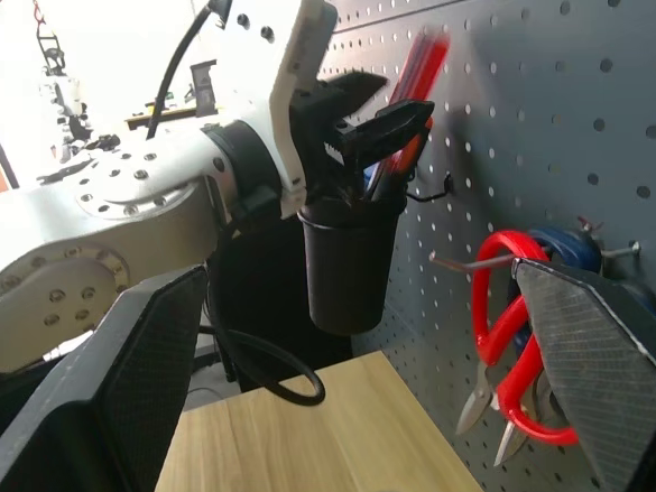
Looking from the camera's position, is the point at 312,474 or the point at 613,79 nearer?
the point at 613,79

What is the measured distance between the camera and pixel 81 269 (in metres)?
0.176

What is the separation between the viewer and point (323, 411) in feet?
1.567

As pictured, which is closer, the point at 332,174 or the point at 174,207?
the point at 174,207

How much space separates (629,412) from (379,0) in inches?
14.57

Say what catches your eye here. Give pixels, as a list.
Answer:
- black cup (350, 268)

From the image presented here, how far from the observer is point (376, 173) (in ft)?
0.984

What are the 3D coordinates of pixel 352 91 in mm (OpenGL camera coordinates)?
(14, 87, -249)

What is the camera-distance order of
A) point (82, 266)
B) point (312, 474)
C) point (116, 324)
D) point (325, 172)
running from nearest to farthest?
point (116, 324), point (82, 266), point (325, 172), point (312, 474)

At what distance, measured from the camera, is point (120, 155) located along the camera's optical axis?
0.673ft

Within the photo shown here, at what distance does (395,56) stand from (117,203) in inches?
10.42

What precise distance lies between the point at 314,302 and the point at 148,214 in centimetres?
19.0

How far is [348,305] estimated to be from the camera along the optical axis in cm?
33.6

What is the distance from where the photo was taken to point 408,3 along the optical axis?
1.044 feet

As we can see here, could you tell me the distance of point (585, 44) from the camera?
19.2cm

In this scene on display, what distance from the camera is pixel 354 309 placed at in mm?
338

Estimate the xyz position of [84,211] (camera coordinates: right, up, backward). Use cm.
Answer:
(-10.1, 1.4, -18.0)
